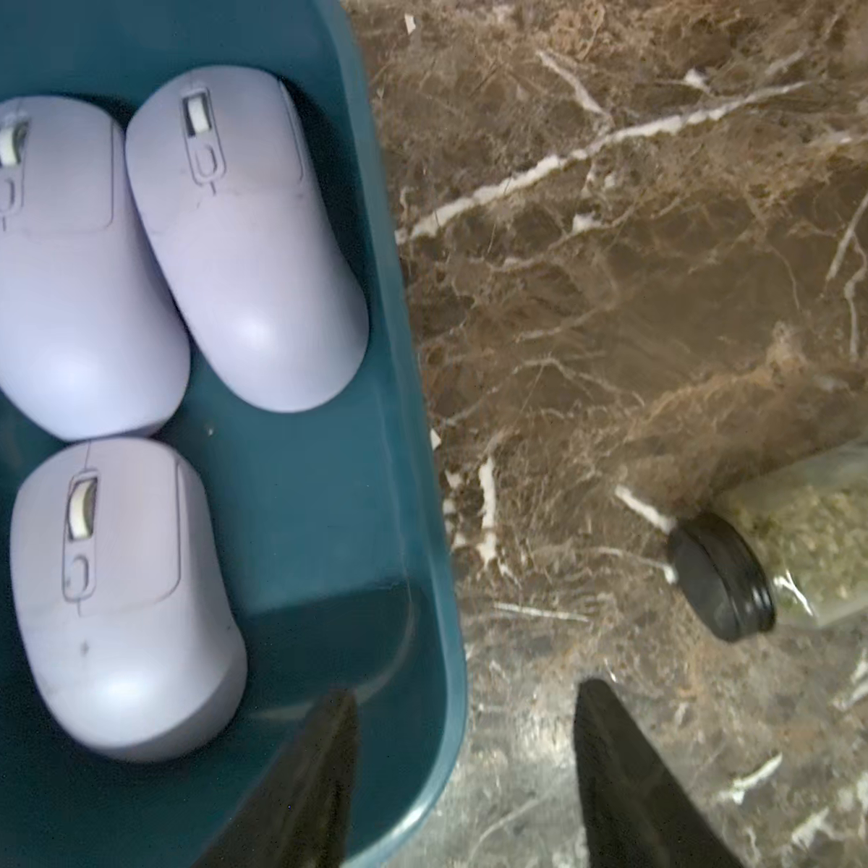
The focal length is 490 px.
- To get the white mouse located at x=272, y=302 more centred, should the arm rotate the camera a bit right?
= no
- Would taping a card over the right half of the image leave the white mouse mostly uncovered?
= yes
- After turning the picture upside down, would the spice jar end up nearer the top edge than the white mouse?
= yes
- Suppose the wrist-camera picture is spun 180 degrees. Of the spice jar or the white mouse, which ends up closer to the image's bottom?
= the white mouse
